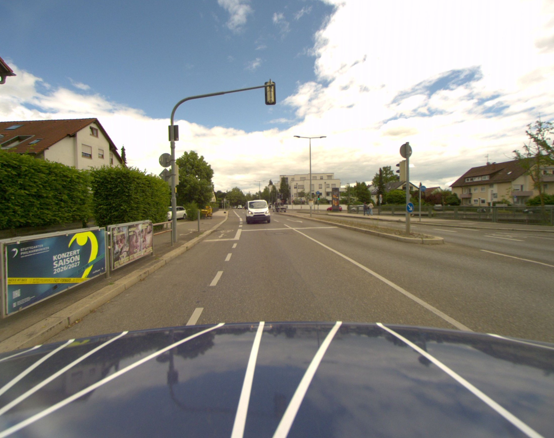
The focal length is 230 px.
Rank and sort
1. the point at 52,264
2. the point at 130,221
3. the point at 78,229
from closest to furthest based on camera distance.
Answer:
the point at 52,264 < the point at 78,229 < the point at 130,221

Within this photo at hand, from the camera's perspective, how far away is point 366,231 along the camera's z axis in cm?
1209

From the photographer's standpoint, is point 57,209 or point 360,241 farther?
point 360,241

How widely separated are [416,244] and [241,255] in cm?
620

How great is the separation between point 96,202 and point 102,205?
29cm

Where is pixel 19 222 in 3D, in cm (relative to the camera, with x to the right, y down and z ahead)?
(-586, 7, 480)

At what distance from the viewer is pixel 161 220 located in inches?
482

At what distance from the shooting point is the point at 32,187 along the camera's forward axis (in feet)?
15.8

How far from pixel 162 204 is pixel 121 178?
3.82m

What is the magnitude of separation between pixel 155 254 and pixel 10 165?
13.3ft

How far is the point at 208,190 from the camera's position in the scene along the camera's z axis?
95.1ft

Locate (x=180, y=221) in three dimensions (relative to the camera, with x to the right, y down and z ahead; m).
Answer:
(-9.53, 0.21, 21.65)

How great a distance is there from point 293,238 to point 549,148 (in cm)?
1581

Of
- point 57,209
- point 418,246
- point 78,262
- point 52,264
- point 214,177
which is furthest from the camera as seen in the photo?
point 214,177

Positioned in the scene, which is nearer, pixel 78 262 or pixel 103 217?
pixel 78 262

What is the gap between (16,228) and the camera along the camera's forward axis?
15.6 ft

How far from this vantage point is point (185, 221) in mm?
21180

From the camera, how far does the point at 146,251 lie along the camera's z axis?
244 inches

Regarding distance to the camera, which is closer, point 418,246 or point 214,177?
point 418,246

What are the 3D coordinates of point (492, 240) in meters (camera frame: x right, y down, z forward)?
(9.36, 0.90, 10.67)

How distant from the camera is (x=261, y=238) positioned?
37.3ft

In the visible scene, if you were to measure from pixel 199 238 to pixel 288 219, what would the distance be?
15.0 metres

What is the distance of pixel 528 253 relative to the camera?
7779 millimetres
